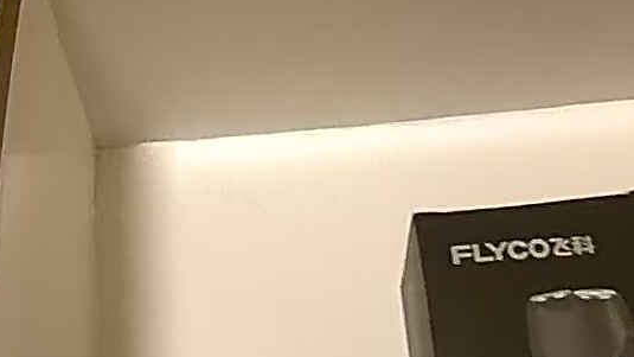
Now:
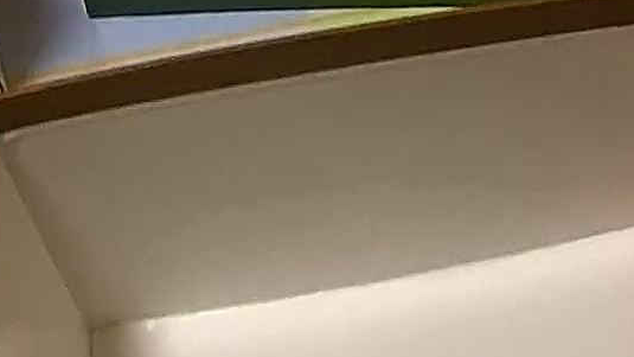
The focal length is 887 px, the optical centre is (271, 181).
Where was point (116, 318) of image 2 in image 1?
[125, 139]
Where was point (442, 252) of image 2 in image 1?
[419, 100]
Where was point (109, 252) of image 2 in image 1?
[121, 65]
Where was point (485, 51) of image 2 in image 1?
out of view
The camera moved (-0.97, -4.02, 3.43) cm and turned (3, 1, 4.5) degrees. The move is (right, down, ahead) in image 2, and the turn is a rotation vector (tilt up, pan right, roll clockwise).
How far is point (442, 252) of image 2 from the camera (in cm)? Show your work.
In image 1: (419, 100)
Lens distortion: small
Without the rotation = (419, 100) rotated by (-3, -1, -4.5) degrees = (398, 136)
Shift in y = 136 - 252 = -116 px
Pixels from centre = 136 - 181 = -45 px
Depth = (focal length × move down - pixels from centre × move ahead) / shift = (887 × (-4.02) - (-45) × 3.43) / (-116) = (-3565.74 - (-154.35)) / (-116) = -3411.39 / (-116) = 29.4 cm
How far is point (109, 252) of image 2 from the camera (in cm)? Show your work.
In image 1: (121, 65)
Lens distortion: small
Without the rotation = (121, 65) rotated by (-3, -1, -4.5) degrees = (99, 124)
Shift in y = 124 - 252 = -128 px
Pixels from centre = 124 - 181 = -57 px
Depth = (focal length × move down - pixels from centre × move ahead) / shift = (887 × (-4.02) - (-57) × 3.43) / (-128) = (-3565.74 - (-195.51)) / (-128) = -3370.23 / (-128) = 26.3 cm
